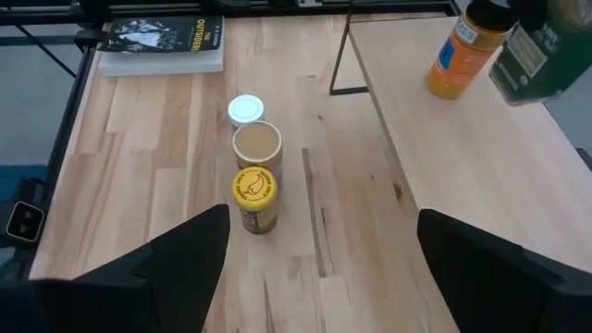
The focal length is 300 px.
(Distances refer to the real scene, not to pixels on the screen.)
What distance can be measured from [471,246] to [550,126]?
0.358 metres

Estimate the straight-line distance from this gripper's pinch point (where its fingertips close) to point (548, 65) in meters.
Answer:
0.213

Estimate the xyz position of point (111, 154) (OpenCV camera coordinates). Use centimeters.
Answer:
(-28.8, -2.4, 45.9)

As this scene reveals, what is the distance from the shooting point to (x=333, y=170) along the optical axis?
46.1cm

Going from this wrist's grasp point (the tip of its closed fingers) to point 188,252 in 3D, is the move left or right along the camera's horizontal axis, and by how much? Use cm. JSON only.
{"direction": "left", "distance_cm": 3.7}

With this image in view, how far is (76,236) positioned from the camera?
39.9 centimetres

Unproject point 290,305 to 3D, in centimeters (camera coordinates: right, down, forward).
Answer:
(-0.9, 16.9, 37.1)

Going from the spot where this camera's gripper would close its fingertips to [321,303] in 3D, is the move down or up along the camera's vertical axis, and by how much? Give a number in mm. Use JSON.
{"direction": "down", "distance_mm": 149}

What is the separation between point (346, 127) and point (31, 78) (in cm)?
166.1

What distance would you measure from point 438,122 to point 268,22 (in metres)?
0.440

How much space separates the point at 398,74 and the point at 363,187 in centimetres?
16.9

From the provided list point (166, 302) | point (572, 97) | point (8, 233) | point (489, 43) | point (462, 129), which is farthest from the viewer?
point (572, 97)

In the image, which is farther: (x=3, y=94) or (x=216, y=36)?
(x=3, y=94)

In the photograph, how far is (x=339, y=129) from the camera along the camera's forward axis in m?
0.497

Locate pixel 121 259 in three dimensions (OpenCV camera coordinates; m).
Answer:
(-0.039, 0.020, 0.065)

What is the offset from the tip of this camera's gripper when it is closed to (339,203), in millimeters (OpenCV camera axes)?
(49, 31, 327)

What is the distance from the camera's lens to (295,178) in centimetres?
45.2

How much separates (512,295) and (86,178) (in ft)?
1.700

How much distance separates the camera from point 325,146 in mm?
482

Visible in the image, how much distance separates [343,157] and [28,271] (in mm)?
450

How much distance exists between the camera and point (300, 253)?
401 mm

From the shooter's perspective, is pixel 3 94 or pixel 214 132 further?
pixel 3 94

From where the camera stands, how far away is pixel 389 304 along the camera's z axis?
376mm

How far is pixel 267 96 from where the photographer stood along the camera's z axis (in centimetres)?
52.4

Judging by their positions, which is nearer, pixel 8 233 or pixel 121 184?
pixel 8 233

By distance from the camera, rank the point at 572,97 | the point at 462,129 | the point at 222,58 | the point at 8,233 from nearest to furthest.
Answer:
the point at 462,129 < the point at 8,233 < the point at 222,58 < the point at 572,97

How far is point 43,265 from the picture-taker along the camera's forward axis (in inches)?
15.00
